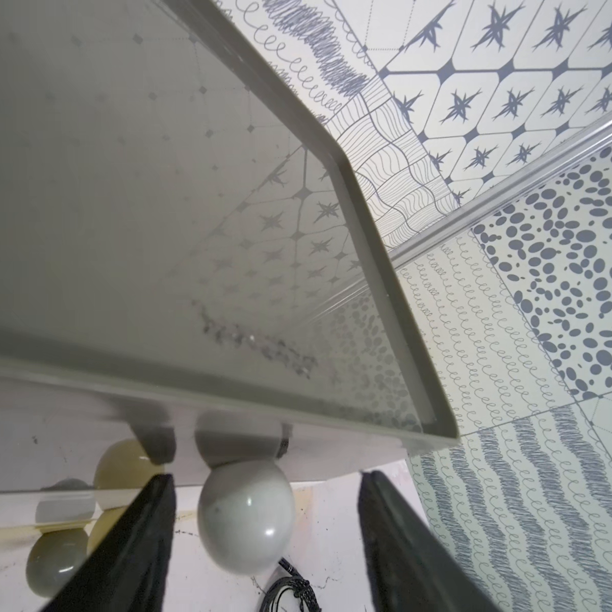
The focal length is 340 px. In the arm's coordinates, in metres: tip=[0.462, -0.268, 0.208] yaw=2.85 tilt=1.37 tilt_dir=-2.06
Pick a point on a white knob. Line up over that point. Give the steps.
White knob: at (245, 514)
Going straight down, the gripper lands at: (267, 492)
Offset right in the image ≈ -0.006 m
Offset up in the image ≈ -0.006 m
Image right, in the arm's axes = (cos(yaw), sin(yaw)) = (cos(2.85), sin(2.85)) = (-0.958, 0.287)
Image up, in the arm's axes = (-sin(yaw), cos(yaw)) = (-0.287, -0.958)
Move = offset right · image right + offset up · image up = -0.006 · (-0.958, 0.287) + (-0.006) · (-0.287, -0.958) = (0.007, 0.004) m
Goal = tip + move = (0.462, -0.268) + (0.007, 0.004) = (0.469, -0.264) m
Distance to move = √(0.007² + 0.004²) = 0.008 m
Lined up before the move (within 0.02 m)? 0.008 < 0.02, so yes
